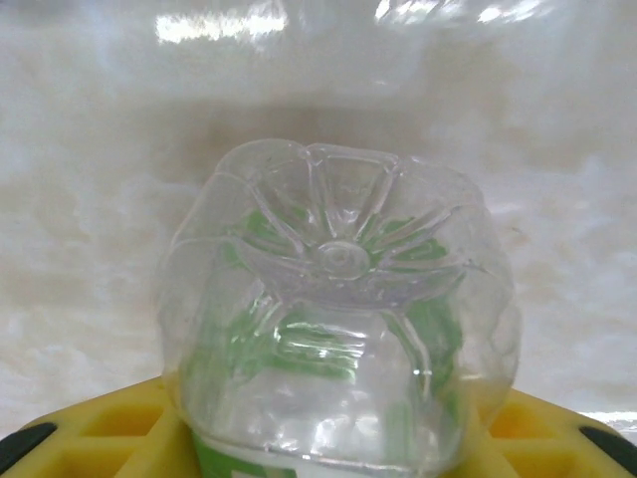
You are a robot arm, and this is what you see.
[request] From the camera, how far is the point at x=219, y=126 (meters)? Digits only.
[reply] 0.119
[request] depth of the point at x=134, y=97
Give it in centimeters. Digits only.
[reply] 11.5
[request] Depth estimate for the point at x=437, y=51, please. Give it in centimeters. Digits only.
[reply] 10.6
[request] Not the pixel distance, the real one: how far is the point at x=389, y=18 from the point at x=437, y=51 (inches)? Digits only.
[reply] 0.6
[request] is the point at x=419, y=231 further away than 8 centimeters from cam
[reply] Yes
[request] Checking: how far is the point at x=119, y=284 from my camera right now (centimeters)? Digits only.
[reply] 15.3
